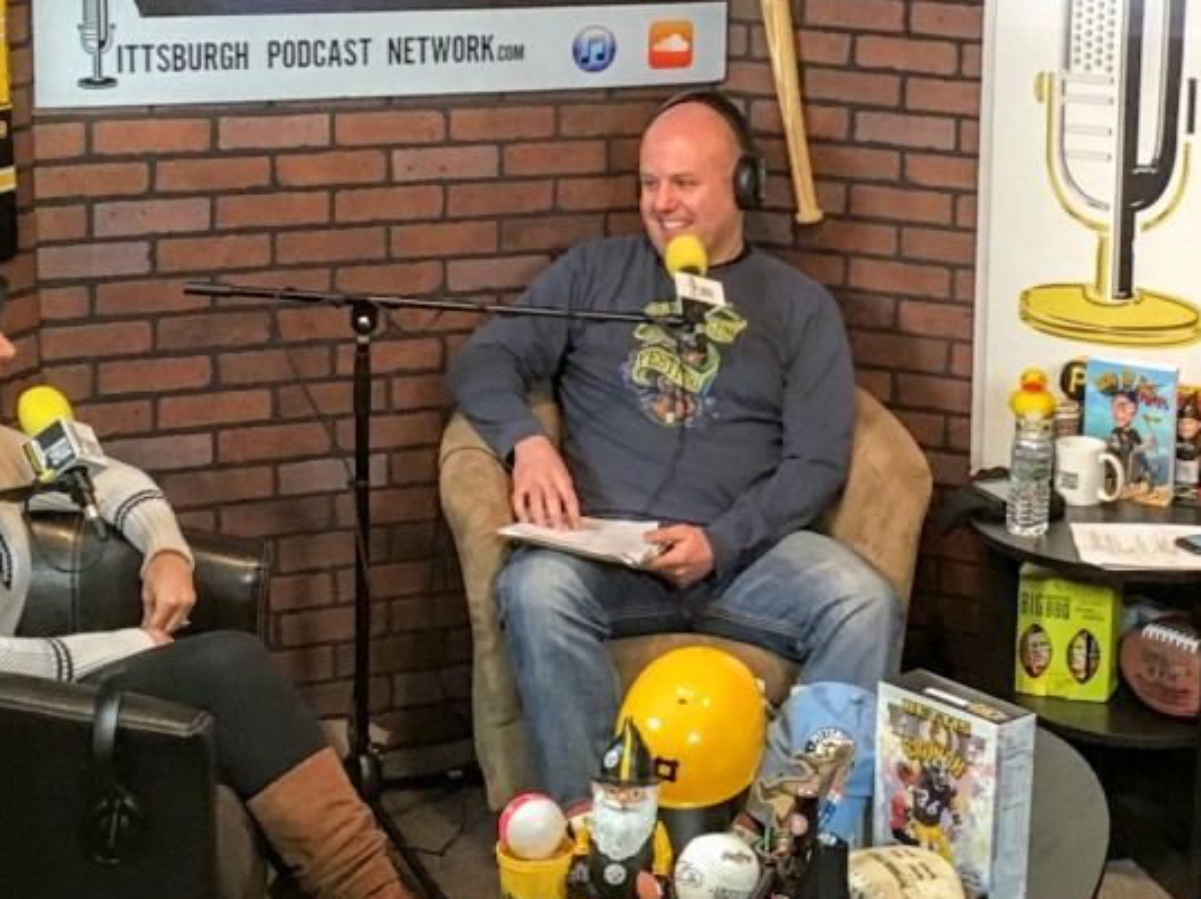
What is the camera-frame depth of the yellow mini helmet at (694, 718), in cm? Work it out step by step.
Edges: (693, 645), (693, 809)
Real size across the view ≈ 21.8 cm
Size in pixels = 809 - 645 = 164 px
Focal length ≈ 2370 px
Distance = focal length · real size / size in pixels = 2370 · 21.8 / 164 = 315.0 cm
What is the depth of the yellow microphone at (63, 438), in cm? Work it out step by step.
Edges: (37, 384), (83, 505)
Real size across the view ≈ 18.6 cm
Size in pixels = √((83 - 37)² + (505 - 384)²) = 129 px
Distance = focal length · real size / size in pixels = 2370 · 18.6 / 129 = 341.7 cm
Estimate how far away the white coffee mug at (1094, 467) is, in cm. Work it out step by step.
Edges: (1085, 435), (1085, 507)
Real size across the view ≈ 13.8 cm
Size in pixels = 507 - 435 = 72 px
Distance = focal length · real size / size in pixels = 2370 · 13.8 / 72 = 454.2 cm
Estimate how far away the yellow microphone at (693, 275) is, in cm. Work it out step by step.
Edges: (686, 233), (697, 328)
Real size across the view ≈ 17.5 cm
Size in pixels = √((697 - 686)² + (328 - 233)²) = 96 px
Distance = focal length · real size / size in pixels = 2370 · 17.5 / 96 = 432.0 cm
